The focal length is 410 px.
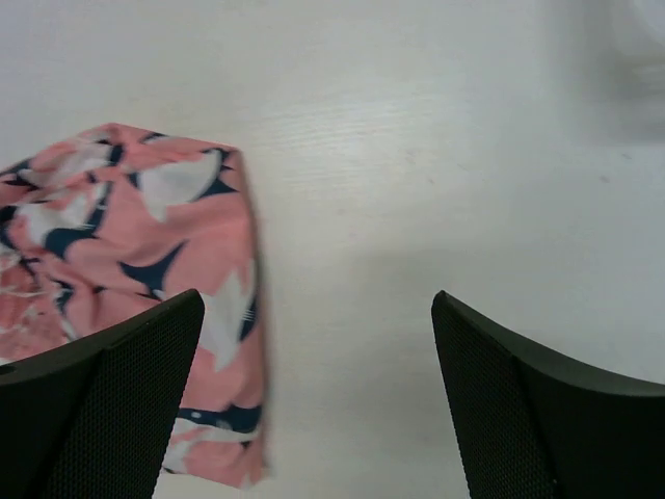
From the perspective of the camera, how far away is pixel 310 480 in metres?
0.359

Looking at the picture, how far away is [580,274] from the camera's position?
31.1cm

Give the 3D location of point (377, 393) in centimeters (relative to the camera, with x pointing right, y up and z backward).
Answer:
(3.8, -11.6, -34.4)

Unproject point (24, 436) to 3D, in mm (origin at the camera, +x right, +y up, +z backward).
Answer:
(-50, -29, -65)

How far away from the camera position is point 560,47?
30.3 centimetres

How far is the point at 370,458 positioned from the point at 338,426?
0.039 meters

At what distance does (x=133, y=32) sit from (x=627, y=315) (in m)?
0.475

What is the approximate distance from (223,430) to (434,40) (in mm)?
358

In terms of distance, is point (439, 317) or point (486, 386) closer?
point (486, 386)

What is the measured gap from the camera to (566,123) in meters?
0.305

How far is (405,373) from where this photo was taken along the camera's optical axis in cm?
33.9

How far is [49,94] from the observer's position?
379mm

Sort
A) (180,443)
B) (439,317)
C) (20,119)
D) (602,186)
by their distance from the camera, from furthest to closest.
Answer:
(20,119), (180,443), (602,186), (439,317)

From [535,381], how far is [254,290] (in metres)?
0.275

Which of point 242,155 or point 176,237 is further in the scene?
point 242,155

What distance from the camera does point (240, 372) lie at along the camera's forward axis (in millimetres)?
326

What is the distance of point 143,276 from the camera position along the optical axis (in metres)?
0.323

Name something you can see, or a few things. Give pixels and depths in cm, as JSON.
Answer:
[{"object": "shorts", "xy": [213, 348], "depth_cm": 32.7}]
